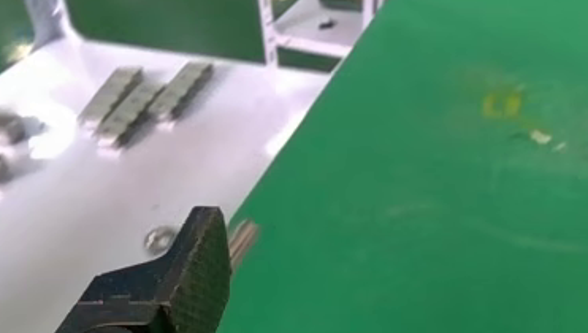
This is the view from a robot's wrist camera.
true distance the spot at [281, 276] to the spot at [306, 24] - 145.1 centimetres.
range to the spot at [381, 251] - 47.6 centimetres.
distance from camera to the spot at [154, 276] - 13.1 centimetres.
closest to lens, the spot at [281, 276] or the spot at [306, 24] - The spot at [281, 276].
viewer distance to the spot at [164, 107] - 87.3 centimetres.
